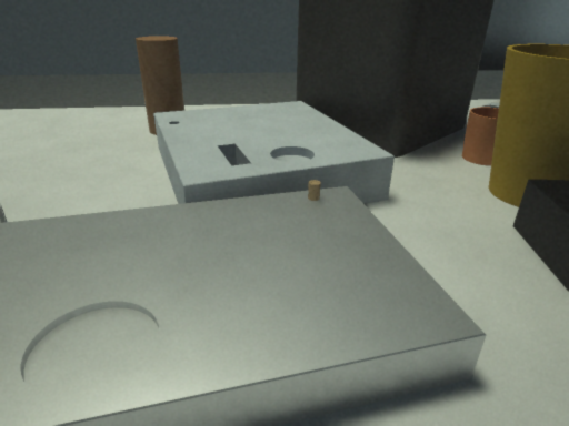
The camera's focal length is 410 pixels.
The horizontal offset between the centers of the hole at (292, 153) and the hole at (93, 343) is 17.9 centimetres.
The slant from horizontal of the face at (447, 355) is 90 deg.
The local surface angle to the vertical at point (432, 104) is 0 deg.
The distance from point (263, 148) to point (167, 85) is 16.0 centimetres.
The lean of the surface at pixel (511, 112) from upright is 7 deg.
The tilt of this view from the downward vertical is 61 deg.
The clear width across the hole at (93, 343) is 4.5 centimetres.
